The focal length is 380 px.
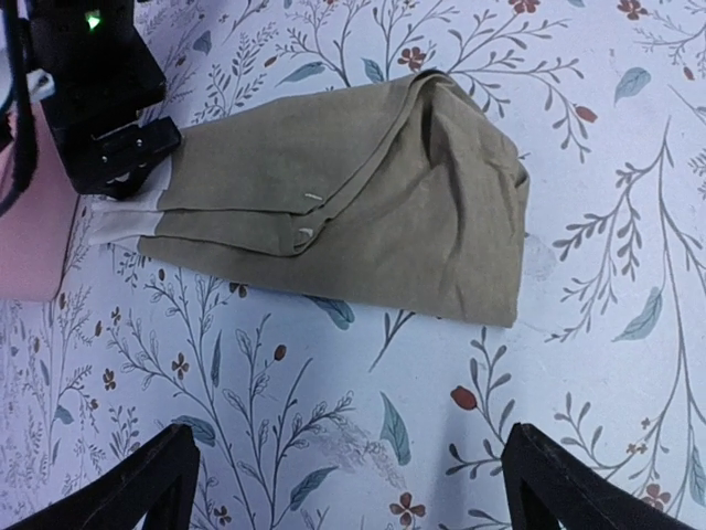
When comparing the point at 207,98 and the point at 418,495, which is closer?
the point at 418,495

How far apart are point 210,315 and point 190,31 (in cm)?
24.9

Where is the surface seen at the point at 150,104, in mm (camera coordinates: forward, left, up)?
(169, 106, 82)

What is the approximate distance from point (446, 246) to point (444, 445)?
78 millimetres

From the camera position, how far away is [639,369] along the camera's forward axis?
0.361 ft

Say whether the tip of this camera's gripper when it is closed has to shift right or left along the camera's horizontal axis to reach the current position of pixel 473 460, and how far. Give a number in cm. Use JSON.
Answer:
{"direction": "right", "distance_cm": 4.8}

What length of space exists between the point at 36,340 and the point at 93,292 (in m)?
0.128

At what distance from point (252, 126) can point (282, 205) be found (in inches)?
2.09

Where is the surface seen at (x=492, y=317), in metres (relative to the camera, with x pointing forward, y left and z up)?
(0.128, -0.051, -0.021)

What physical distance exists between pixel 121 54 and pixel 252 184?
102 millimetres

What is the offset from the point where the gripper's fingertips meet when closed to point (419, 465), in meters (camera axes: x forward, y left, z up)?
(0.041, -0.028, -0.031)

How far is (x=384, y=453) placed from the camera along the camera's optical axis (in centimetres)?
14.2

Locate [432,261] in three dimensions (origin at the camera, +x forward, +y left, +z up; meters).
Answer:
(0.137, -0.031, -0.001)

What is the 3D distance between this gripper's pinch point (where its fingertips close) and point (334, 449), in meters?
0.064

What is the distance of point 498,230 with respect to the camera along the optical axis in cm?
13.0

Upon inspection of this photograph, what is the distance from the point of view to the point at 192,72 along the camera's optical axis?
0.246 meters

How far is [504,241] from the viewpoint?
13.0 cm

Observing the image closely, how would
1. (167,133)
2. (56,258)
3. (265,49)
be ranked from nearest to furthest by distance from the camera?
(167,133) → (265,49) → (56,258)

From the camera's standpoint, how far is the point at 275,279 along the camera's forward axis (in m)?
0.169

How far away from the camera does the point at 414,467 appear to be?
0.135 metres

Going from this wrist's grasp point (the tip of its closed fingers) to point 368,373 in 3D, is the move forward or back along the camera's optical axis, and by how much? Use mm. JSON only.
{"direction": "forward", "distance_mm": 58}

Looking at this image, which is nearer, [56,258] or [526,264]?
[526,264]

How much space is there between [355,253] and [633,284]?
0.115 meters

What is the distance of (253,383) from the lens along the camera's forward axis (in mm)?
171

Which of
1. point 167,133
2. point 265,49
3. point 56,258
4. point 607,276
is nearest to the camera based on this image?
point 607,276

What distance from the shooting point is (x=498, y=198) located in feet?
0.432
